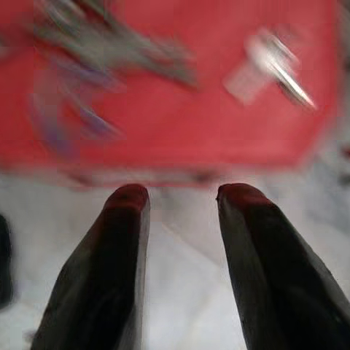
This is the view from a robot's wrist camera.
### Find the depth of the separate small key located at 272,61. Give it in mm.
196 mm

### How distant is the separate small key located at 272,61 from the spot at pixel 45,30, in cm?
14.8 cm

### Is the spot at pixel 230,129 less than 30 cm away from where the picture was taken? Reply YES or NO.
YES

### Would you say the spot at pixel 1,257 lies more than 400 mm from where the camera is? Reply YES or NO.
YES

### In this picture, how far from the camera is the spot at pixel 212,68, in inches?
7.6 in

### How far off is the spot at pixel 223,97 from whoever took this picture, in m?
0.196 m

